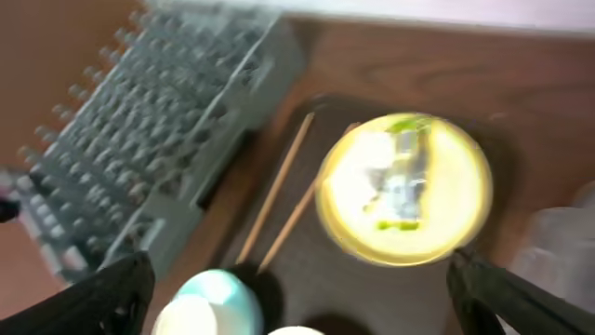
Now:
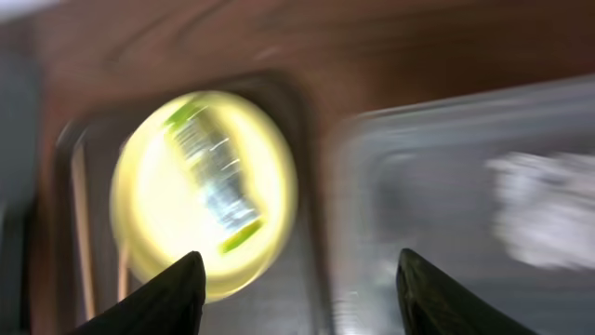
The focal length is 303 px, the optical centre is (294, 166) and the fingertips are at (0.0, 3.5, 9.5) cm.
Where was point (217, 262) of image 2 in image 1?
[367, 233]
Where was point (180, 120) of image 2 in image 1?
[406, 127]
